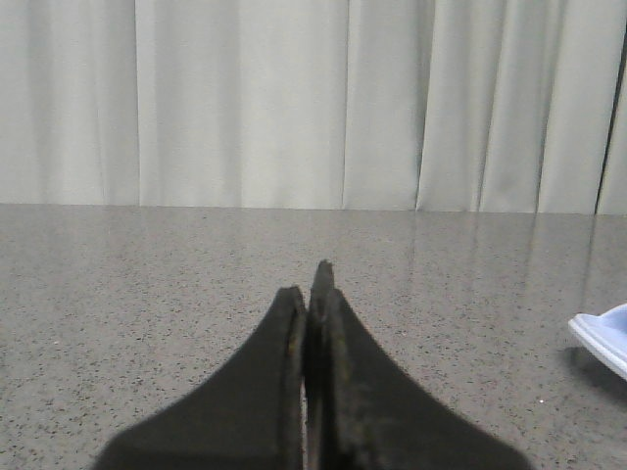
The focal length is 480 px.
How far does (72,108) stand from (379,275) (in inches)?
20.57

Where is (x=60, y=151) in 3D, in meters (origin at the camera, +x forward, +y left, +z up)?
(0.727, 0.382, 0.093)

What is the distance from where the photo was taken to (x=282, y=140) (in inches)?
29.05

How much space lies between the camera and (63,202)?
2.467 feet

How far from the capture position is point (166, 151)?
28.92 inches

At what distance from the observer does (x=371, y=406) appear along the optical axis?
0.225ft

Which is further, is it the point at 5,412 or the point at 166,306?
the point at 166,306

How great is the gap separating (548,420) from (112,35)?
0.691m

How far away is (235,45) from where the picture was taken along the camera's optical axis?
70.2 centimetres

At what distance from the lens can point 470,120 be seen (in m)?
0.738

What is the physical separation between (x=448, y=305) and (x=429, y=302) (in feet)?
0.053

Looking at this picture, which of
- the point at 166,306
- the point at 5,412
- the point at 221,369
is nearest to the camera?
the point at 221,369

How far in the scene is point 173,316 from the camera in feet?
1.296

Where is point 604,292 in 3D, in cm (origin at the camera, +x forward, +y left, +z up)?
(46.9, -28.1, -7.7)

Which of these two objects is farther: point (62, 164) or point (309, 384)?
point (62, 164)

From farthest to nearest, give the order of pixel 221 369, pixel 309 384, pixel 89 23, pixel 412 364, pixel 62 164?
pixel 62 164 > pixel 89 23 > pixel 412 364 > pixel 309 384 > pixel 221 369

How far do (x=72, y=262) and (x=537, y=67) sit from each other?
692mm

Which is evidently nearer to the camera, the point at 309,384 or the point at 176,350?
the point at 309,384

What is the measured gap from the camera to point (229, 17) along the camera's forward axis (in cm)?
69.2

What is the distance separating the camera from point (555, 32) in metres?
0.731

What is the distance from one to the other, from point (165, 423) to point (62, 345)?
0.337m

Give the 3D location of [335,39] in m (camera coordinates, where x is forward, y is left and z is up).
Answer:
(0.698, -0.031, 0.251)

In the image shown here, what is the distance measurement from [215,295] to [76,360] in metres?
0.133
